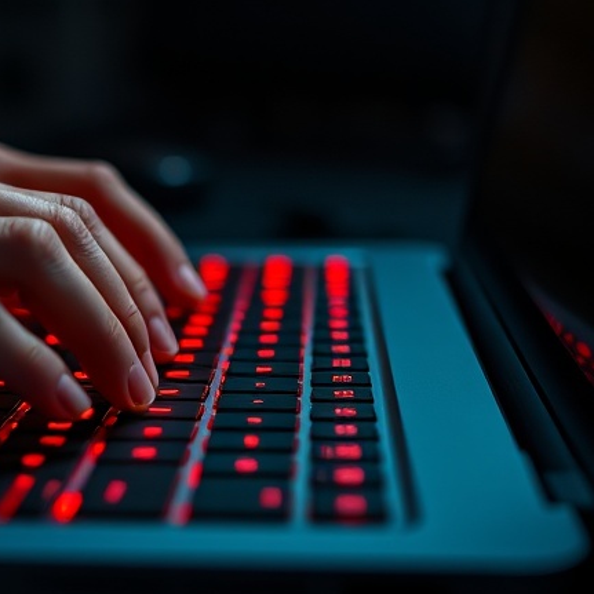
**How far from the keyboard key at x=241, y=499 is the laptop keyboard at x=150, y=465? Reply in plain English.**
About 0.9 inches, straight-line.

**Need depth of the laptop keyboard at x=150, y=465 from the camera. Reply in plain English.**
Approximately 10.6 inches.

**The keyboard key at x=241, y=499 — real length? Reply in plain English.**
Maybe 0.7 inches.

